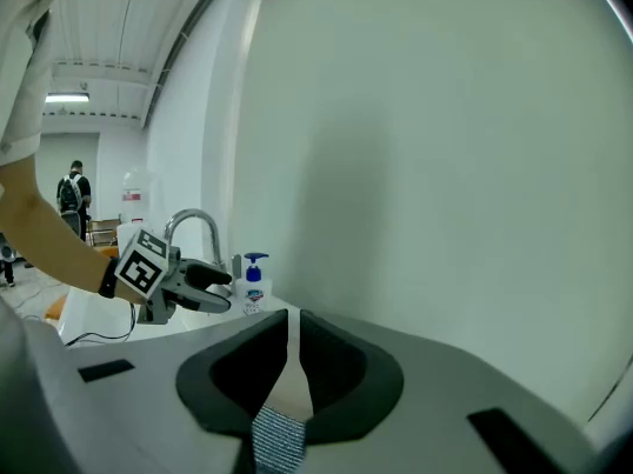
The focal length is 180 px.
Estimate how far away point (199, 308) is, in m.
0.261
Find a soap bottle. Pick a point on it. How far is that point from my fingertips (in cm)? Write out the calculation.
Where the fingertips would meet: pixel (285, 309), depth ≈ 10.7 cm
Soap bottle: pixel (253, 288), depth ≈ 34.0 cm
Ahead = object depth - fingertip depth = 34.0 - 10.7 = 23.3 cm
Right of the fingertips ≈ -7.9 cm
Down from the fingertips ≈ 7.4 cm
Straight-line distance = sqrt(ahead^2 + right^2 + down^2) = sqrt(23.3^2 + (-7.9)^2 + 7.4^2) = 25.7 cm
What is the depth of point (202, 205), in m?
0.648
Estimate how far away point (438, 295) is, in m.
0.293
